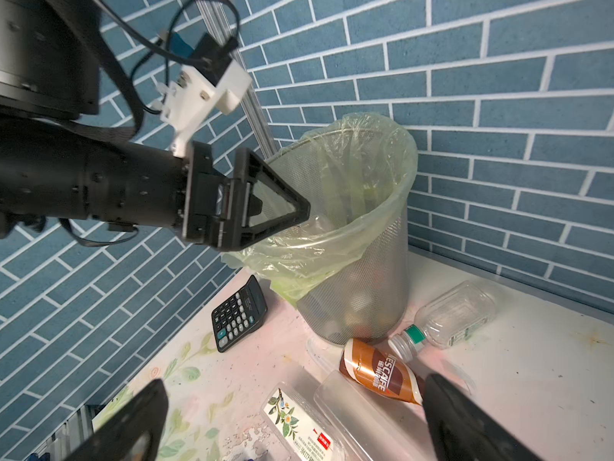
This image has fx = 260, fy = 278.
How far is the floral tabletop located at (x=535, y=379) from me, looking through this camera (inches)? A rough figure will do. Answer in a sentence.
From where the picture was taken, the floral tabletop located at (x=535, y=379) is about 15in away.
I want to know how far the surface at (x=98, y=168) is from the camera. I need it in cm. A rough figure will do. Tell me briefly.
The camera is separated from the surface at (x=98, y=168) by 15cm.
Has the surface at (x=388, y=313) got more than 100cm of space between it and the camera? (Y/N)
N
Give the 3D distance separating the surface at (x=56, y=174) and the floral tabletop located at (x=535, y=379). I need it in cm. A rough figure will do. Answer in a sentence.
From the surface at (x=56, y=174) to the floral tabletop located at (x=535, y=379) it is 57cm.
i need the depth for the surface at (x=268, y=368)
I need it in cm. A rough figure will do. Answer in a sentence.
The estimated depth of the surface at (x=268, y=368) from the camera is 50cm.
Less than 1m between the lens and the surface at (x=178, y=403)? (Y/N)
Y
